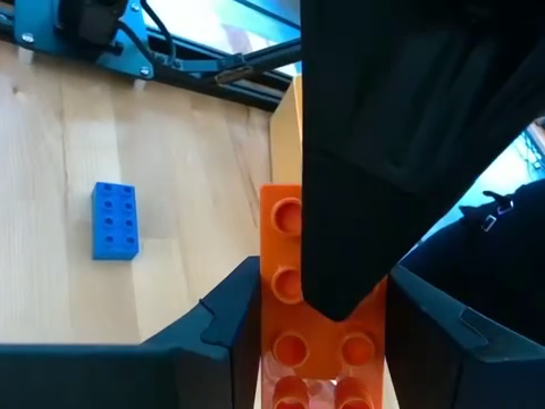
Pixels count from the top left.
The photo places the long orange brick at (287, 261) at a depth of 0.095 m.
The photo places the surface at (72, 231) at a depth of 0.304 m.
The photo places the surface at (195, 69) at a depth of 0.464 m.
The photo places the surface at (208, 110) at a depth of 0.481 m.
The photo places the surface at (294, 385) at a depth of 0.097 m.
